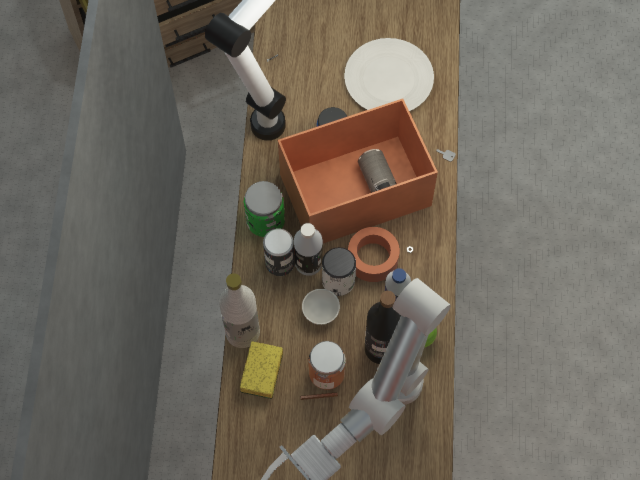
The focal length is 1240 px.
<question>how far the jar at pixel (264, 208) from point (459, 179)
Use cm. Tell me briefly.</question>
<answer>Straight line: 131 cm.</answer>
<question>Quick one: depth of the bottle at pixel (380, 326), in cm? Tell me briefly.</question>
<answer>252 cm from the camera.</answer>
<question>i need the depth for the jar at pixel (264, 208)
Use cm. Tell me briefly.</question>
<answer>About 273 cm from the camera.</answer>
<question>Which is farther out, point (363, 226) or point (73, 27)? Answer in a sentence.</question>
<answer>Point (73, 27) is further away.</answer>
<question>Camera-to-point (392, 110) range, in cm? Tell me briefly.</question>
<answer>281 cm or so.</answer>
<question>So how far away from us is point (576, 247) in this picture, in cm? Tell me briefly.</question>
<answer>Somewhere near 381 cm.</answer>
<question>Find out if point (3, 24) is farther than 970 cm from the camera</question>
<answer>No.</answer>
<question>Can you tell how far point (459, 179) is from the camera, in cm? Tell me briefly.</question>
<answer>Roughly 391 cm.</answer>
